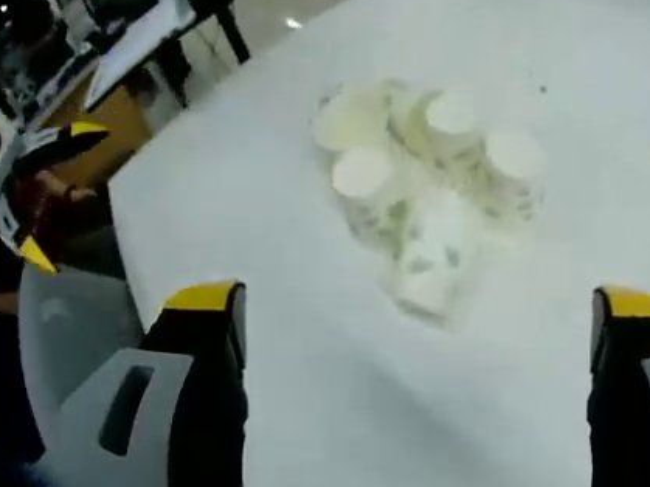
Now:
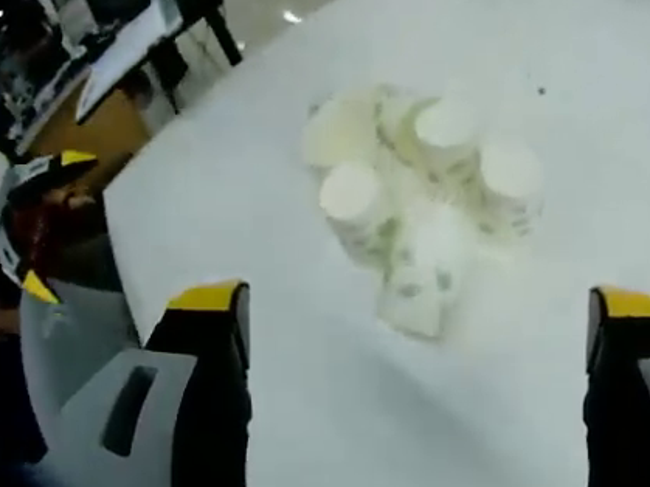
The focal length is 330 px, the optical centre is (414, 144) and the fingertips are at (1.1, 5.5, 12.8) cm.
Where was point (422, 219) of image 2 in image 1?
[430, 204]
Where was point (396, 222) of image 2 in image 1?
[405, 204]
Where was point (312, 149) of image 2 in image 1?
[324, 133]
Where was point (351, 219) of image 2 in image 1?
[363, 198]
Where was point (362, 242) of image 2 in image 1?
[372, 223]
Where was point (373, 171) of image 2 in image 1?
[385, 154]
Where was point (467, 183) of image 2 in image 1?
[474, 170]
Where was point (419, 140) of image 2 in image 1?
[428, 127]
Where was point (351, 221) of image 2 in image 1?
[363, 200]
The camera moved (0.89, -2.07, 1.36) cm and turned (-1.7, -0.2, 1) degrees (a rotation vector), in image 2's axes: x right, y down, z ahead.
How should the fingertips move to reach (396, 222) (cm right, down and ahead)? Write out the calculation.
Match in image 1: (405, 204)
Lens distortion: small
With the camera's turn undone = (405, 204) rotated by (1.7, 0.2, -1) degrees = (407, 194)
Shift in y = 194 - 222 = -28 px
Pixels from centre = 194 - 144 = 50 px
Depth = (focal length * move down - pixels from centre * move ahead) / shift = (330 * (-2.07) - 50 * 1.36) / (-28) = (-683.1 - 68) / (-28) = -751.1 / (-28) = 26.8 cm
Right of the camera = (x - centre x) * depth / focal length = (396 - 414) * 26.8 / 330 = -1.5 cm
Down from the camera = (y - centre y) * depth / focal length = (222 - 144) * 26.8 / 330 = 6.3 cm
From the fingertips = (right, down, depth) - fingertips = (-1.5, 6.3, 26.8) - (1.1, 5.5, 12.8) = (-2.6, 0.8, 14.0) cm
Is that point where the fingertips would close? no
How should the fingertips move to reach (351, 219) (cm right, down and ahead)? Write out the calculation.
Match in image 1: (363, 198)
Lens distortion: small
With the camera's turn undone = (363, 198) rotated by (1.7, 0.2, -1) degrees = (365, 189)
Shift in y = 189 - 219 = -30 px
Pixels from centre = 189 - 144 = 45 px
Depth = (focal length * move down - pixels from centre * move ahead) / shift = (330 * (-2.07) - 45 * 1.36) / (-30) = (-683.1 - 61.2) / (-30) = -744.3 / (-30) = 24.8 cm
Right of the camera ≈ -4.9 cm
Down from the camera ≈ 5.8 cm
From the fingertips = (right, down, depth) - fingertips = (-4.9, 5.8, 24.8) - (1.1, 5.5, 12.8) = (-6.0, 0.3, 12.0) cm
Is that point where the fingertips would close? no
